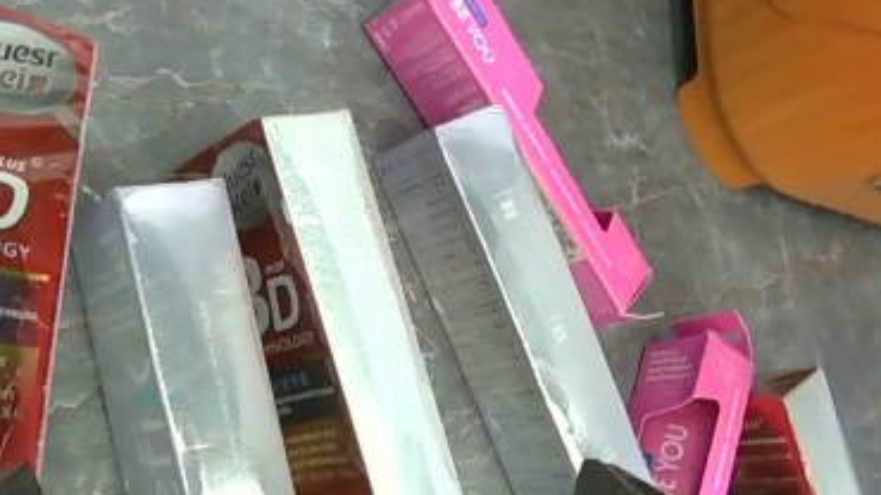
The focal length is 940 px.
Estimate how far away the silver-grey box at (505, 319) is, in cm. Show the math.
Real size ≈ 5.2 cm
Opposite edges: (454, 341), (576, 289)
Size in pixels = √((576 - 454)² + (341 - 289)²) = 133 px
Distance = focal length × real size / size in pixels = 940 × 5.2 / 133 = 36.8 cm
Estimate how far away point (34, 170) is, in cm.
26.3
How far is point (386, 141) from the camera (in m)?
0.388
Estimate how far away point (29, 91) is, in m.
0.265
